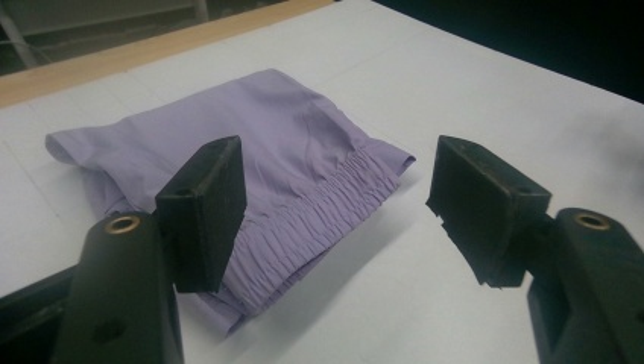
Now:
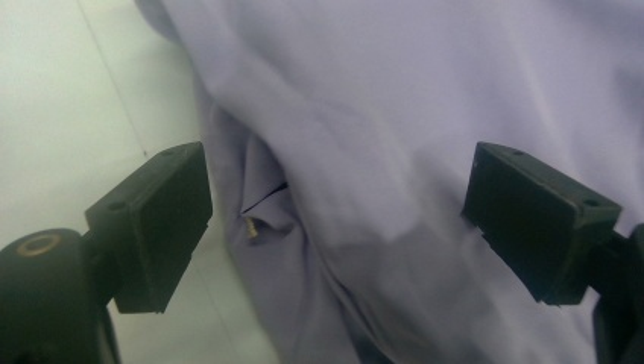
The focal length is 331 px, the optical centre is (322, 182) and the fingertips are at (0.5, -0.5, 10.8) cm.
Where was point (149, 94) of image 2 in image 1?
[62, 194]
